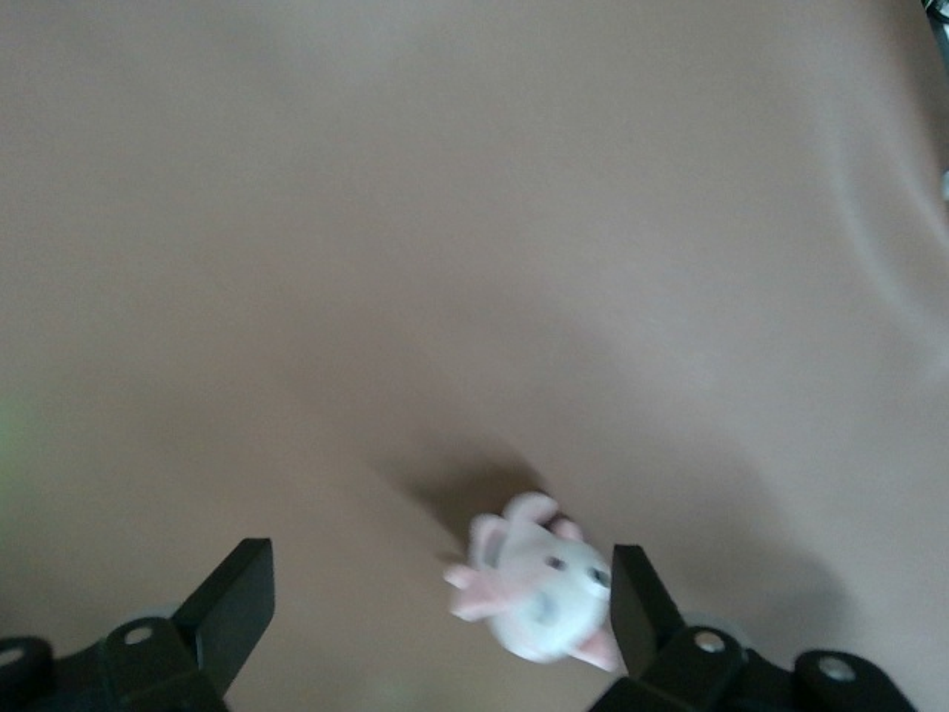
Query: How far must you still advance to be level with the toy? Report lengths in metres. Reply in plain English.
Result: 0.354 metres.
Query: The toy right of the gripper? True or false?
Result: true
